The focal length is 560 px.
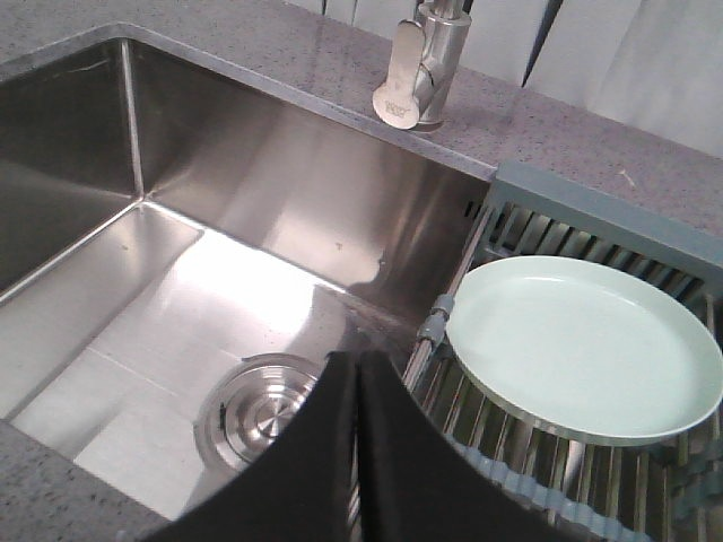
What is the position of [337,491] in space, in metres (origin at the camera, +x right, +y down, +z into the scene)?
(-0.003, 0.029, 0.068)

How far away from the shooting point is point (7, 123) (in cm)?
46.2

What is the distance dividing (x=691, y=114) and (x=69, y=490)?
585 mm

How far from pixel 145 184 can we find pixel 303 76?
0.783 ft

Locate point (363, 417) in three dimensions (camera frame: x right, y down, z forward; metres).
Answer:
(0.000, 0.027, 0.095)

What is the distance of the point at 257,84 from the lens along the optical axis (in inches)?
19.97

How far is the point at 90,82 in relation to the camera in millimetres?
524

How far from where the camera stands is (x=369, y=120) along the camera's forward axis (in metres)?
0.482

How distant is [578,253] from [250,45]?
0.361m

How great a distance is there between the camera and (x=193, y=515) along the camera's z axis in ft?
0.203

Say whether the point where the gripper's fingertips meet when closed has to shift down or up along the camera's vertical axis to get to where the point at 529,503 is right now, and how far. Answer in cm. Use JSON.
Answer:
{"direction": "down", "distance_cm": 11.5}

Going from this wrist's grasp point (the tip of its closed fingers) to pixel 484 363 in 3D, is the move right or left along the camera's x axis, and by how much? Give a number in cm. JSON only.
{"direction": "right", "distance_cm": 8.2}

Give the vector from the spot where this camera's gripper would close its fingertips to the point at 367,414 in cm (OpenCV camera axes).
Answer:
(0.1, -0.4, -3.0)

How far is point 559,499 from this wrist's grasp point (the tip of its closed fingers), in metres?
0.266

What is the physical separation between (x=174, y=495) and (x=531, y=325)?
0.294 metres

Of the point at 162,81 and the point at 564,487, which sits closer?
the point at 564,487

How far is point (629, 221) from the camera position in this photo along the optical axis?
43.3 centimetres

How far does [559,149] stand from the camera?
50.4 cm

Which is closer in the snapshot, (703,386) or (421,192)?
(703,386)

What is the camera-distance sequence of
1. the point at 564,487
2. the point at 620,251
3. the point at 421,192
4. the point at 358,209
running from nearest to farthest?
the point at 564,487, the point at 620,251, the point at 421,192, the point at 358,209

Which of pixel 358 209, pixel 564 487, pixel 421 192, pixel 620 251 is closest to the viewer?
pixel 564 487

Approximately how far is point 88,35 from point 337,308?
343 mm

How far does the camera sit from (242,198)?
1.949ft

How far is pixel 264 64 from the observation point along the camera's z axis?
1.709ft

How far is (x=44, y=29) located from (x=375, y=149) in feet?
1.015

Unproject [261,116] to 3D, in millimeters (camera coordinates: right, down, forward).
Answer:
(-94, -129, 523)

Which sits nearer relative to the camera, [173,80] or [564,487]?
[564,487]
